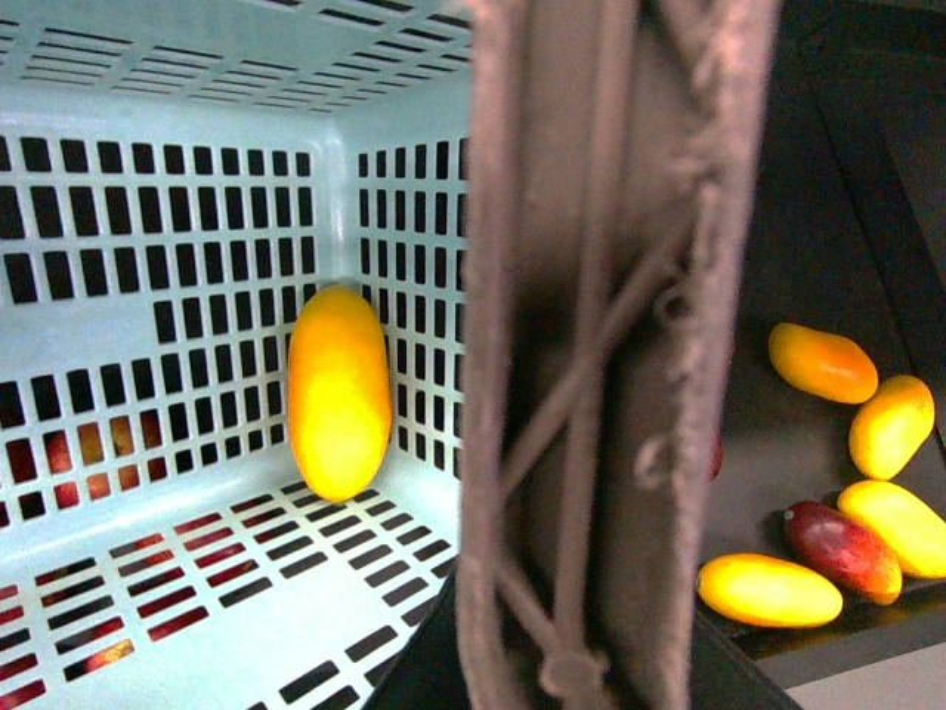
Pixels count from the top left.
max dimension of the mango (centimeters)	11.4
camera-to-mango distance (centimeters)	29.7
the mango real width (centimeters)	5.3
